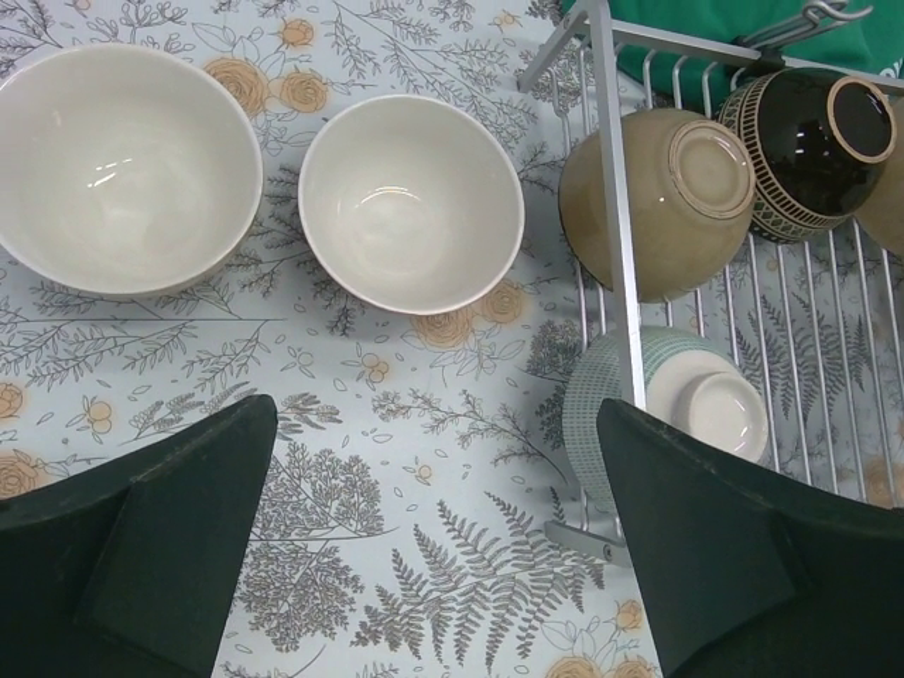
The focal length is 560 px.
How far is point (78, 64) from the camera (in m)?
0.24
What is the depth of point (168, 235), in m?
0.29
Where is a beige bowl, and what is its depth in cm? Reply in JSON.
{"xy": [692, 180], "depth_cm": 27.5}
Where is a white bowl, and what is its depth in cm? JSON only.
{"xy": [413, 201], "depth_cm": 33.3}
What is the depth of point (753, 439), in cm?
26.4
